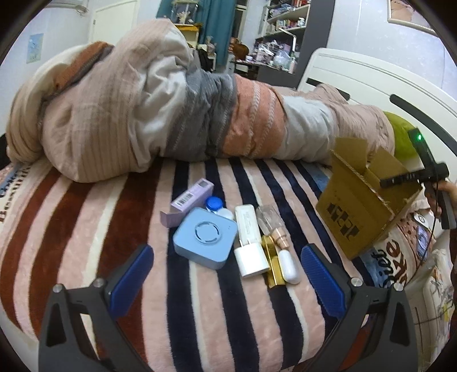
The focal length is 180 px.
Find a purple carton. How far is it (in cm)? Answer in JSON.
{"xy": [192, 197], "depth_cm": 28.3}
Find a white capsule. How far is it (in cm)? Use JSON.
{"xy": [288, 267], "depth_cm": 22.5}
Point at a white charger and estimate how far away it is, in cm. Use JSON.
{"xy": [251, 257], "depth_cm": 23.5}
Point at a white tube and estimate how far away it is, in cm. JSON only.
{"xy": [247, 220], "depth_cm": 30.1}
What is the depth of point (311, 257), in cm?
9.5
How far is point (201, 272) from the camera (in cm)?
22.8
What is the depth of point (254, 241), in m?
0.27
